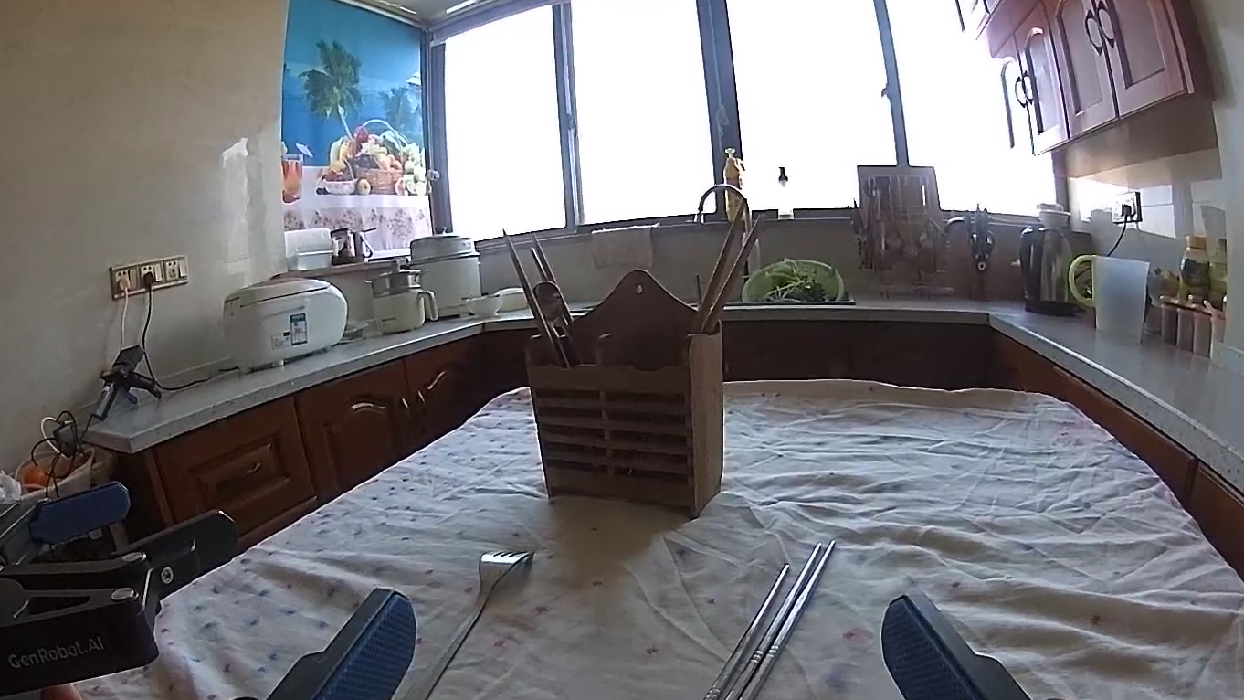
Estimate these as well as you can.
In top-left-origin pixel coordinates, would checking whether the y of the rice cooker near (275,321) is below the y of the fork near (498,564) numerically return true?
yes
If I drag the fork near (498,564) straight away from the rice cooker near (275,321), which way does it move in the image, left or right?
right
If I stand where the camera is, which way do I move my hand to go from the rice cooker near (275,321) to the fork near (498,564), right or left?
right
